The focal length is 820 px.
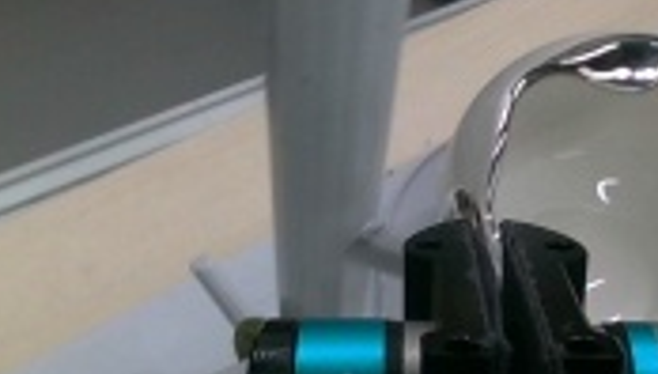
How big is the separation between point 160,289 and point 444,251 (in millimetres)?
286

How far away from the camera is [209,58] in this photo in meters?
1.324

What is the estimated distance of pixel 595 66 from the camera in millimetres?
282

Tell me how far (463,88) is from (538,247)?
13.66 inches

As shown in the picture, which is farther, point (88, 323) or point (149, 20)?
point (149, 20)

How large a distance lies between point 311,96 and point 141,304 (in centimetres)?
25.5

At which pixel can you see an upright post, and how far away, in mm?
(338, 85), 116 mm

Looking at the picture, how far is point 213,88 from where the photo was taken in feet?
4.242

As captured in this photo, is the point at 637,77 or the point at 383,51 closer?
the point at 383,51

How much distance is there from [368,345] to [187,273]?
12.05 inches

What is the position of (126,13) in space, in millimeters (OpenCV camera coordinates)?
(-317, -273, 1368)

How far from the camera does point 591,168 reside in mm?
342

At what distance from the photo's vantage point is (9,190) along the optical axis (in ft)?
3.836

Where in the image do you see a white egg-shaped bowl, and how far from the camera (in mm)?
[637, 202], 337 mm

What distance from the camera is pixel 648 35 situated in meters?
0.288

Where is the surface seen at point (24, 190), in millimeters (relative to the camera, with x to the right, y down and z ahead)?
(-412, 8, 1168)

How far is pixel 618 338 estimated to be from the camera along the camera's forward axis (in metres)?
0.083

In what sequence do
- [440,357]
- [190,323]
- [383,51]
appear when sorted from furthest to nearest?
[190,323] → [383,51] → [440,357]

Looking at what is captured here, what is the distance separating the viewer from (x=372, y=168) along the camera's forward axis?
0.135m
